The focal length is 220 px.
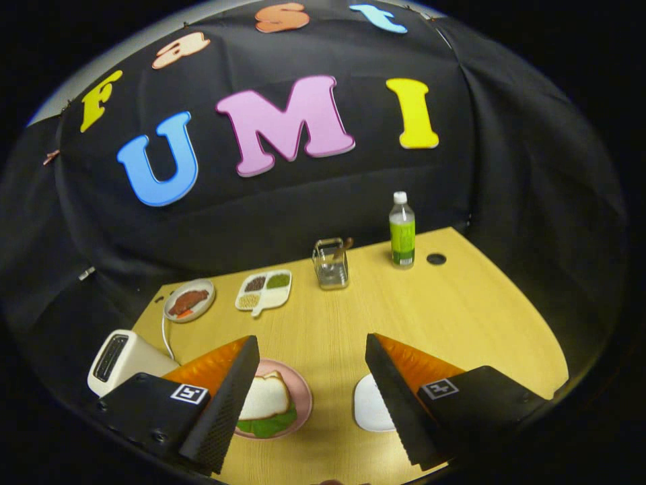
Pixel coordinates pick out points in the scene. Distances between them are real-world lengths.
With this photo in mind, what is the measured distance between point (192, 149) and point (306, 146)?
36.1 centimetres

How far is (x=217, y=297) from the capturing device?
0.626 meters

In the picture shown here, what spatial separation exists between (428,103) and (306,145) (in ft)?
1.550

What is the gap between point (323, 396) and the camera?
27.4 centimetres

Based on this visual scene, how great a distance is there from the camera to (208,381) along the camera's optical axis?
0.245ft

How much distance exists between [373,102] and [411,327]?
702mm

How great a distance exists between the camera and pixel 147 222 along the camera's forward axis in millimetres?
646

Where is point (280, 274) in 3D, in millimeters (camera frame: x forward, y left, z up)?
(636, 126, -108)

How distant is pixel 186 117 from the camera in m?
0.484

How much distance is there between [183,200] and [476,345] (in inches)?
35.56

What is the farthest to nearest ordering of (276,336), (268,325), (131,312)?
1. (131,312)
2. (268,325)
3. (276,336)

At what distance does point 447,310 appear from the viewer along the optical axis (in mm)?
383

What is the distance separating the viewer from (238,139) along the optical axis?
1.814 ft

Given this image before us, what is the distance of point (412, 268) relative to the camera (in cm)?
55.1

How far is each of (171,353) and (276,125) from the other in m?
0.770

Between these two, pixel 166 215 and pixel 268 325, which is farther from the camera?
pixel 166 215

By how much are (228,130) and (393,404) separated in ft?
2.397

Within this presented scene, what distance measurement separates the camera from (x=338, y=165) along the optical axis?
630 mm

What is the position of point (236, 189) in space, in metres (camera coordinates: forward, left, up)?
(0.634, 0.267, 0.192)

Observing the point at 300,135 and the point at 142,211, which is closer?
the point at 300,135

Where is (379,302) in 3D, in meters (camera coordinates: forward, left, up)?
(0.467, -0.127, -0.152)

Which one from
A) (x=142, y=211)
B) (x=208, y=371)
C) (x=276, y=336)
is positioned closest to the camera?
(x=208, y=371)

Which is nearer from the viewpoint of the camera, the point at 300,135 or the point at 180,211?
the point at 300,135
